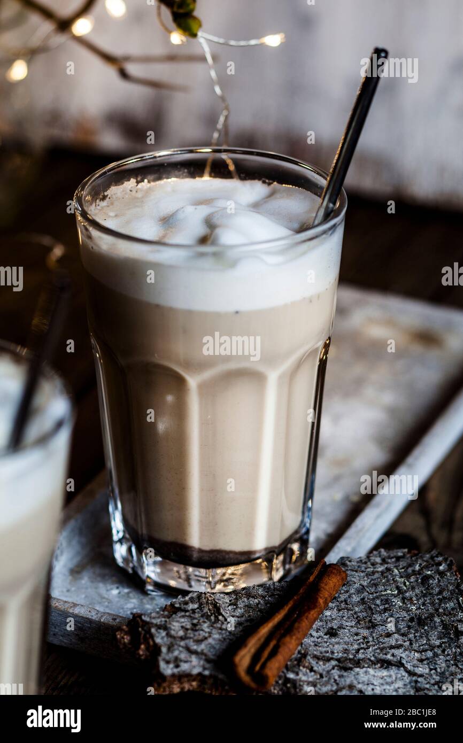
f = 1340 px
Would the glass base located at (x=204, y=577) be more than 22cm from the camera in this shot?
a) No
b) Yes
b
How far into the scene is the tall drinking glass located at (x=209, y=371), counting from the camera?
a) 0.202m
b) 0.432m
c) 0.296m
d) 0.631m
b
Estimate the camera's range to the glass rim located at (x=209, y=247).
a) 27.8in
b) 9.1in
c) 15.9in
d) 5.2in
c
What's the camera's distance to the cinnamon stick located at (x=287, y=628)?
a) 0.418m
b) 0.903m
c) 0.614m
a
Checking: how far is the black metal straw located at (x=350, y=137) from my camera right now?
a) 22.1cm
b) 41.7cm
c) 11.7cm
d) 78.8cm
b
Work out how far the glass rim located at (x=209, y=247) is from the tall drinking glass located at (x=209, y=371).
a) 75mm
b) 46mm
b
